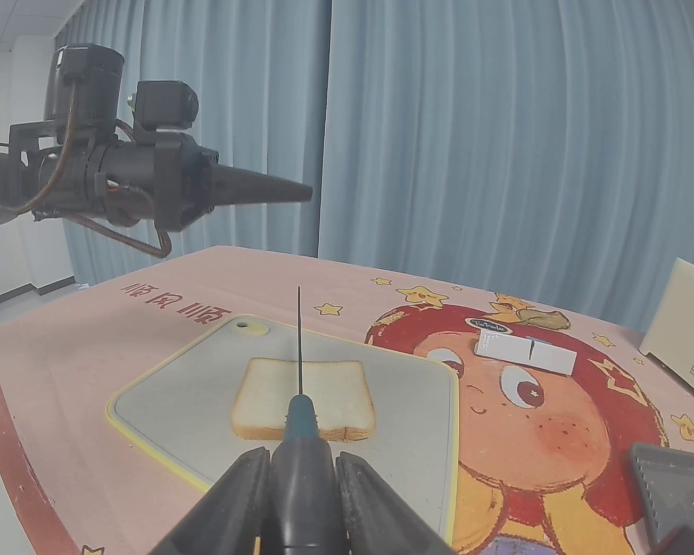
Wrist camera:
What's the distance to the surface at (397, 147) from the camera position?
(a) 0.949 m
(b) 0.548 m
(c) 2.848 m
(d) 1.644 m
a
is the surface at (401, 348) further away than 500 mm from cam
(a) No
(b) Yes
a
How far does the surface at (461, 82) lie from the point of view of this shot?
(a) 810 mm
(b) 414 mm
a
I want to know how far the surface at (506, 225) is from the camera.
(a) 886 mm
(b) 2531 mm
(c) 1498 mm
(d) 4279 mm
a
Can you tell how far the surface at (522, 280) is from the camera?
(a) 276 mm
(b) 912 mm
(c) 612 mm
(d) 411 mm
b
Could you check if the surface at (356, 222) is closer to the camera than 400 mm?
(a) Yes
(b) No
b
